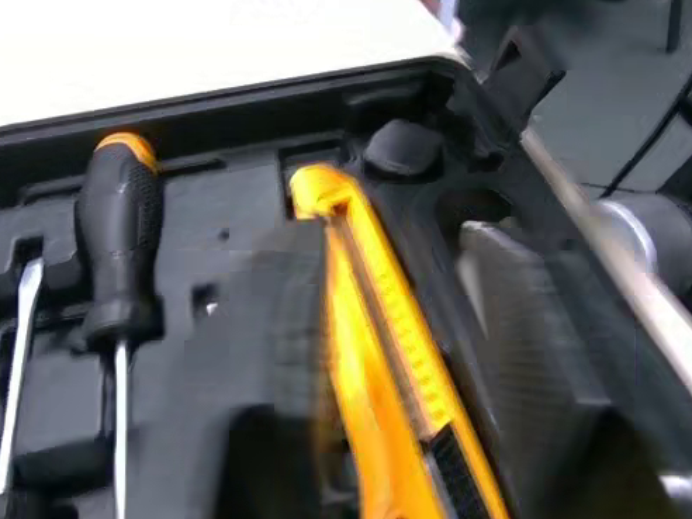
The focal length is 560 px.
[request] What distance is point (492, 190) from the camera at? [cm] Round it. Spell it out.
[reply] Eighteen centimetres.
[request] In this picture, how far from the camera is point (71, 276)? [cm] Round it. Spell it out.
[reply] Seventeen centimetres.
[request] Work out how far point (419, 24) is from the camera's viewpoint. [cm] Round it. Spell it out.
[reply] Thirty centimetres.
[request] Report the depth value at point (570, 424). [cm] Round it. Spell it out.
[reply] Six centimetres.
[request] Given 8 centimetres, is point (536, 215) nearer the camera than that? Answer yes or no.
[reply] No.
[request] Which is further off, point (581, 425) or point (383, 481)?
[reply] Point (383, 481).
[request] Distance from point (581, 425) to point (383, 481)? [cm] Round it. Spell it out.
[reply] Six centimetres.
